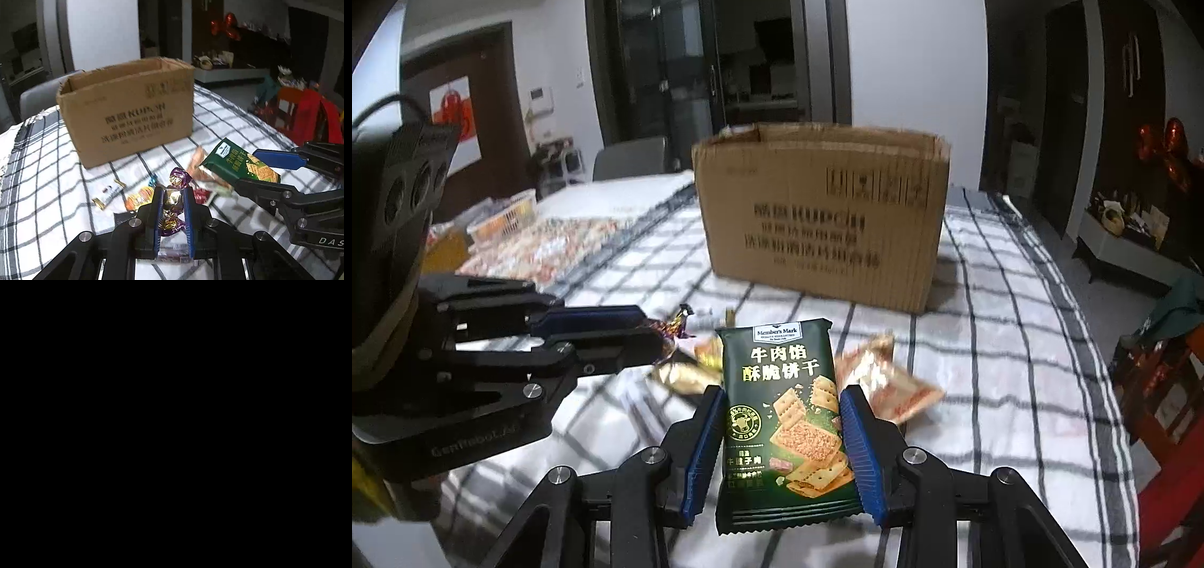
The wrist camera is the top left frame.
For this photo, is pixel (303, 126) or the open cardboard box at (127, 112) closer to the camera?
the open cardboard box at (127, 112)
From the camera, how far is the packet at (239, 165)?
0.14 m
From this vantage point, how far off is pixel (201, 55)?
2.43 m
